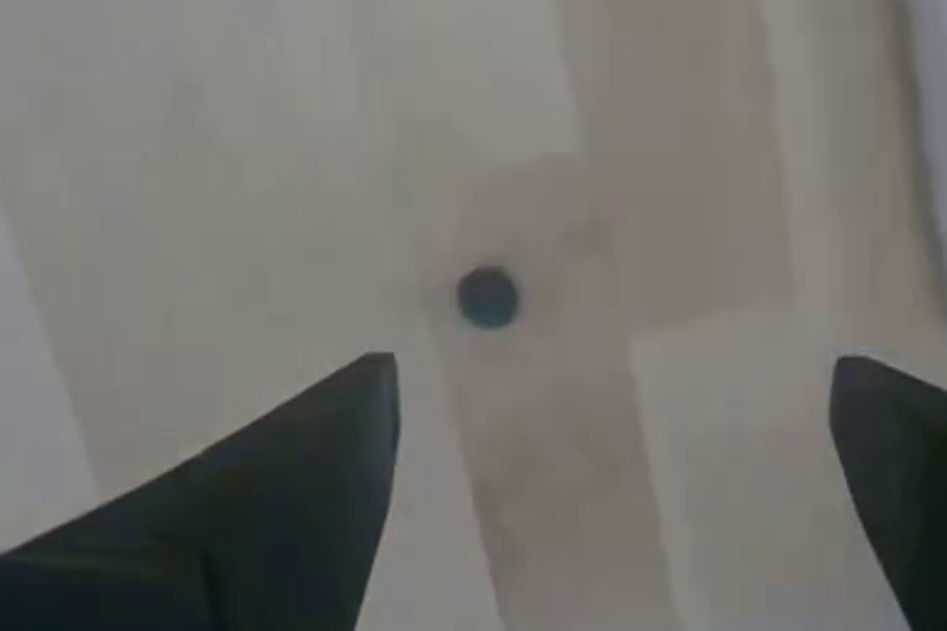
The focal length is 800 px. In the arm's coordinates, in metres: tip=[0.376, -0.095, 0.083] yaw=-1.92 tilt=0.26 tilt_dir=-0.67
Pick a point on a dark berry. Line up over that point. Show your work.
Dark berry: pixel (490, 297)
Going straight down, the gripper lands at: (538, 309)
Offset right in the picture ≈ -0.012 m
Offset up in the picture ≈ 0.003 m
Picture right, in the arm's axes = (cos(yaw), sin(yaw)) = (cos(-1.92), sin(-1.92)) = (-0.342, -0.940)
Picture up, in the arm's axes = (-sin(yaw), cos(yaw)) = (0.940, -0.342)
Move = offset right × picture right + offset up × picture up = -0.012 × (-0.342, -0.940) + 0.003 × (0.940, -0.342) = (0.007, 0.010) m
Goal = tip + move = (0.376, -0.095) + (0.007, 0.010) = (0.383, -0.085) m
Distance to move = √(0.007² + 0.010²) = 0.012 m
Lined up already (within 0.02 m)? 0.012 < 0.02, so yes
